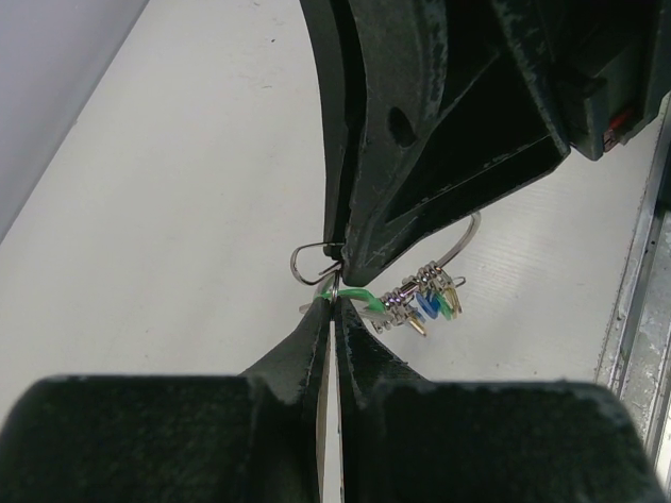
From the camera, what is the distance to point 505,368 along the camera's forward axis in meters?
0.340

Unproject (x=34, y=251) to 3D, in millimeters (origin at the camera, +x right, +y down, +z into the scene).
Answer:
(-391, 0, 535)

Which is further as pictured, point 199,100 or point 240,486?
point 199,100

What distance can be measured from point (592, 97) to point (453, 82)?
0.030 metres

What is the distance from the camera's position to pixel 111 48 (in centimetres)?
63.0

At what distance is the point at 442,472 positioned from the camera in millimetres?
30

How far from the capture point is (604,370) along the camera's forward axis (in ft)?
1.058

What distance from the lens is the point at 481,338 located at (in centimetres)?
35.3

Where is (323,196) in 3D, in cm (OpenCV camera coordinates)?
(-1.2, -5.8, 44.2)

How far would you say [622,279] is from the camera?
33.9 centimetres

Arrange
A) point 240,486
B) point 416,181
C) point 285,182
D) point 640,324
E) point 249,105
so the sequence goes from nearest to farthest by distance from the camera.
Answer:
point 240,486 < point 416,181 < point 640,324 < point 285,182 < point 249,105

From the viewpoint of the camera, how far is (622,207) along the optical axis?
1.169 ft

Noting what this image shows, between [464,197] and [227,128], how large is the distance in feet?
1.431

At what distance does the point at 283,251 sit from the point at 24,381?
0.338 meters

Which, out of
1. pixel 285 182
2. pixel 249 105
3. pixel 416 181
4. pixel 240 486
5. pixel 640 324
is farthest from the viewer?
pixel 249 105

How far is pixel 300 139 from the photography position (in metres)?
0.475

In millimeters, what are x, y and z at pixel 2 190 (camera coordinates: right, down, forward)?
(-456, -83, 566)

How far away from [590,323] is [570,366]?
0.127ft

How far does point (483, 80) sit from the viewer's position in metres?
0.090

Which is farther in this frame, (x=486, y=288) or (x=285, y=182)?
(x=285, y=182)

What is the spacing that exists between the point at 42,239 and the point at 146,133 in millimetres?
194

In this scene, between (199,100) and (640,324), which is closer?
(640,324)

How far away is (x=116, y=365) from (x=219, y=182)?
0.231 m
